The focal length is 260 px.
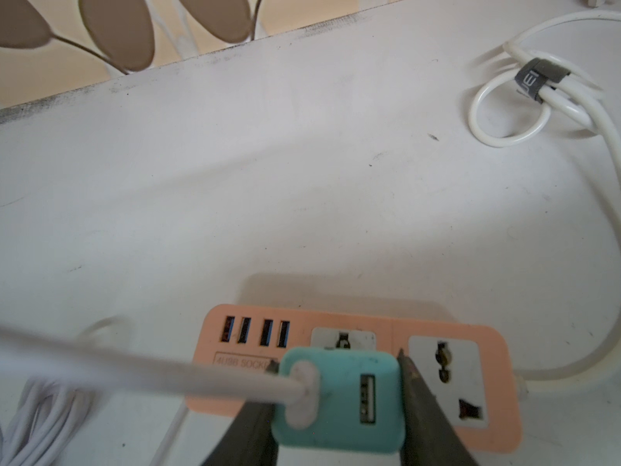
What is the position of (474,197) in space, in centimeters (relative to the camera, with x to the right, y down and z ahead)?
(12.6, -2.5, 18.8)

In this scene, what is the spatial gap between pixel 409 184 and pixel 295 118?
133 mm

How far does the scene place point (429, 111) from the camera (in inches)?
9.19

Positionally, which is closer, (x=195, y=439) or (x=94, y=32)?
(x=195, y=439)

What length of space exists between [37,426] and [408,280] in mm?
235

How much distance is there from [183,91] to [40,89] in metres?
0.17

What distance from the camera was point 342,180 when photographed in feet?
0.71

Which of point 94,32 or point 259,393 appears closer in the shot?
point 259,393

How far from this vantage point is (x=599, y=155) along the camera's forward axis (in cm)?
18.4

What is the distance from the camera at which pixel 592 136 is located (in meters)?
0.19

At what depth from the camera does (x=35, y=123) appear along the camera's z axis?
33.7 cm

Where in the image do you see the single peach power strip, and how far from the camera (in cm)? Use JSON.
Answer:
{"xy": [500, 383], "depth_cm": 11.7}

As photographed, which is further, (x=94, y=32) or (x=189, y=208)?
(x=94, y=32)

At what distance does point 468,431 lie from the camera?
0.11 m

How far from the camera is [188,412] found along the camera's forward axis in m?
0.16

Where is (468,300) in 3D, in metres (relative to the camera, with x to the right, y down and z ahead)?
(0.101, 0.040, 0.158)

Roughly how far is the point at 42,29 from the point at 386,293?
42.4 cm

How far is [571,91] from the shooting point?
16.6 cm
